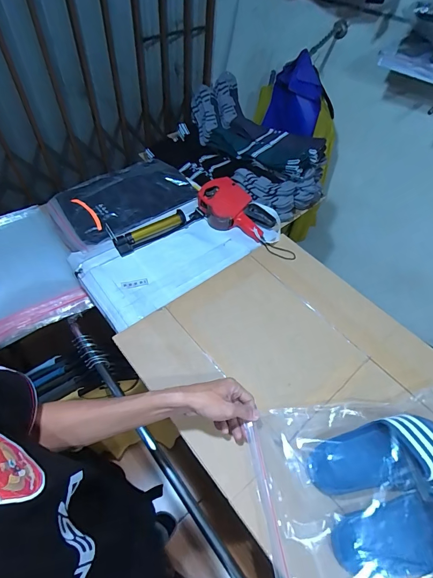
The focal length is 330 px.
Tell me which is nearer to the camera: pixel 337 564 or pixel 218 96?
pixel 337 564

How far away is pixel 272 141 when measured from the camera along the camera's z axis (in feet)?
3.678

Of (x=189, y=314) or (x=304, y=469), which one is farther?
(x=189, y=314)

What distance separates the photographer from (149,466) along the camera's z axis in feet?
4.543

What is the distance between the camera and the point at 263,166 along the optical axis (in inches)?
42.89

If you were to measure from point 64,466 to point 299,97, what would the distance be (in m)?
1.428

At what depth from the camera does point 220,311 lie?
0.689m

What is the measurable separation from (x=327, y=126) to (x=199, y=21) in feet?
3.455

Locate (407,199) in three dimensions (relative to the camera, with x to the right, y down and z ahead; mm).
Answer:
(907, -425, 1557)

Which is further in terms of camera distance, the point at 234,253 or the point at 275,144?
the point at 275,144

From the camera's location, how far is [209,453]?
549mm

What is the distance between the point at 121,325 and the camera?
692mm

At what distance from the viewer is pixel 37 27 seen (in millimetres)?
1241

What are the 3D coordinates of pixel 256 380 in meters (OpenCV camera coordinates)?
(0.077, 0.174, 0.623)

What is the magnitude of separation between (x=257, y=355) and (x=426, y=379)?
32.9 centimetres

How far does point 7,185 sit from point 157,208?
1141 millimetres

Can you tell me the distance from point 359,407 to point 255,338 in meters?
0.223

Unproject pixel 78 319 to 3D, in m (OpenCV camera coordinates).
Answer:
(-0.358, 0.080, 0.849)

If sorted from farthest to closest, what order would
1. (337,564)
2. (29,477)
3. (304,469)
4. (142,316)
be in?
1. (142,316)
2. (304,469)
3. (337,564)
4. (29,477)

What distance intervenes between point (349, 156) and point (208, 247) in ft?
3.825

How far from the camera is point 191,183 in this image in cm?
102.4

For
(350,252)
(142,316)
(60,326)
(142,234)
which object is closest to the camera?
(142,316)

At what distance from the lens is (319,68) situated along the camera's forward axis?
4.746 feet
